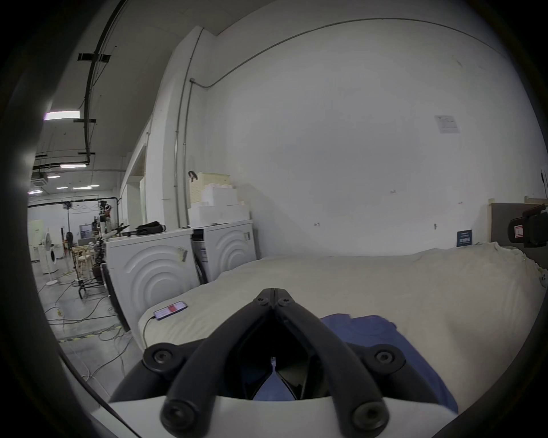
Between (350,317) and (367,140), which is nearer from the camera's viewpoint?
(350,317)

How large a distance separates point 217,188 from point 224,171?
0.715m

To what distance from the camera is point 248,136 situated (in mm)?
1626

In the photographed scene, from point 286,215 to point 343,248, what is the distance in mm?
586

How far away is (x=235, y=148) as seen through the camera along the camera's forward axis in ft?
5.709

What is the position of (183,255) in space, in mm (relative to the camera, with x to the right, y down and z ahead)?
(-565, 222, 891)

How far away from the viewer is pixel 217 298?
2.270 ft

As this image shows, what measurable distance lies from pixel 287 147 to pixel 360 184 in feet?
2.397

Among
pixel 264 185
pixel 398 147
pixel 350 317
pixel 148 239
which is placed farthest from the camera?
pixel 264 185

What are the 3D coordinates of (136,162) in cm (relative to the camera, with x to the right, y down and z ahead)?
(-303.8, -124.8, 255.8)

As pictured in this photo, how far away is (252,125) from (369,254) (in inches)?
67.23

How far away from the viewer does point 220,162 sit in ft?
6.199

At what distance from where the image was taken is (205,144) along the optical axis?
206.3 centimetres

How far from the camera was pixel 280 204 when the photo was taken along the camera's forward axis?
1487mm

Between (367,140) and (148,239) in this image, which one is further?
(367,140)

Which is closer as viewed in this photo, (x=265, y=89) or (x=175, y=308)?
(x=175, y=308)

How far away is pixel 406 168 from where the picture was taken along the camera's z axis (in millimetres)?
899

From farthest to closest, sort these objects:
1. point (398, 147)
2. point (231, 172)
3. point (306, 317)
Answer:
1. point (231, 172)
2. point (398, 147)
3. point (306, 317)

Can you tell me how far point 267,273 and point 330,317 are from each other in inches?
22.29

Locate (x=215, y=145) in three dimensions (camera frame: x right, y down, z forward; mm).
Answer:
(-787, -991, 1929)

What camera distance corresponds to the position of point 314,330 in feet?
0.205

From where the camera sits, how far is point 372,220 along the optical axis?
1.079 metres

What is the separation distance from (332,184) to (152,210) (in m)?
2.139
